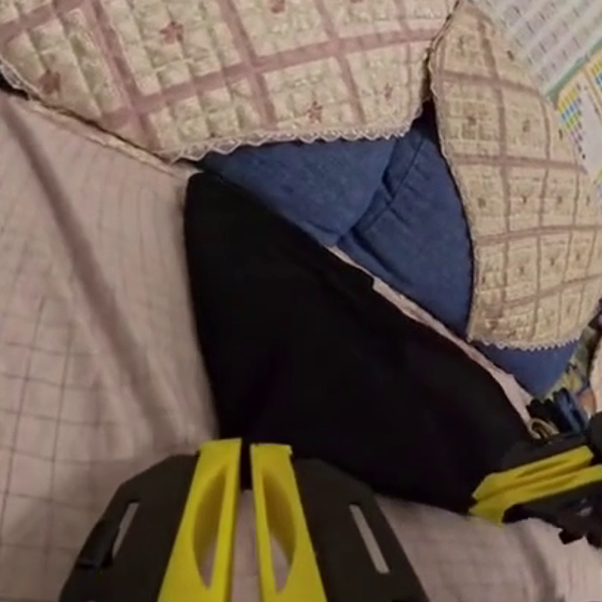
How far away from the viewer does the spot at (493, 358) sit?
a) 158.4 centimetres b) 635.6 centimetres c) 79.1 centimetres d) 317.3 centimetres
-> a
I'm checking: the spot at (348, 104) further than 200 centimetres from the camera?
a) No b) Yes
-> a
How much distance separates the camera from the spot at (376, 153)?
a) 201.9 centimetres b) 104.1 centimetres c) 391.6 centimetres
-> b
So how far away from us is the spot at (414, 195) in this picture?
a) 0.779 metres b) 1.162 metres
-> b
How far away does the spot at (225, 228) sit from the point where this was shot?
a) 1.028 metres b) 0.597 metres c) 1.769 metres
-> b
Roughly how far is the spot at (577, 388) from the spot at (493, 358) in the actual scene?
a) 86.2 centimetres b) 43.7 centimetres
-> a
